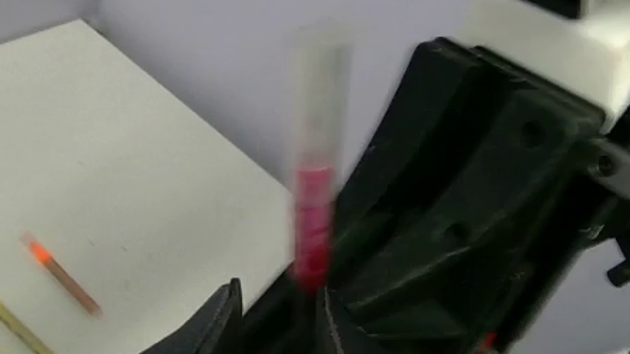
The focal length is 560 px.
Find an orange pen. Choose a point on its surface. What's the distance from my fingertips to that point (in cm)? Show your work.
Where the fingertips would meet: at (280, 299), depth ≈ 14.9 cm
Orange pen: at (36, 247), depth ≈ 59.0 cm
Ahead = object depth − fingertip depth = 59.0 − 14.9 = 44.1 cm
Right of the fingertips ≈ -27.9 cm
Down from the fingertips ≈ -0.3 cm
Total distance = √(ahead² + right² + down²) = √(44.1² + (-27.9)² + (-0.3)²) = 52.2 cm
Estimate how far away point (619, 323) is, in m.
0.765
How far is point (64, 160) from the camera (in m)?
0.675
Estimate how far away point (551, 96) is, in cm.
15.1
